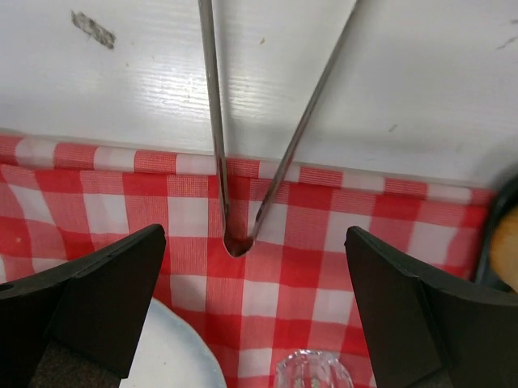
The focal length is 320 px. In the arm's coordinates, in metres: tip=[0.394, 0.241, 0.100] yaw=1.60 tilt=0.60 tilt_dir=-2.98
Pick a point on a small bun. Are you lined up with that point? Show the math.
Small bun: pixel (504, 242)
Going straight down, the gripper lands at: (268, 191)
Offset right in the image ~ 0.148 m
Offset up in the image ~ -0.023 m
Image right, in the arm's axes = (cos(yaw), sin(yaw)) = (cos(1.60), sin(1.60)) = (-0.029, 1.000)
Image up, in the arm's axes = (-sin(yaw), cos(yaw)) = (-1.000, -0.029)
Move = offset right * image right + offset up * image up = 0.148 * (-0.029, 1.000) + (-0.023) * (-1.000, -0.029) = (0.019, 0.149) m
New position = tip + move = (0.394, 0.241) + (0.019, 0.149) = (0.413, 0.390) m
Length of the move = sqrt(0.019**2 + 0.149**2) = 0.150 m
Lined up (within 0.02 m)? 0.150 >= 0.02, so no
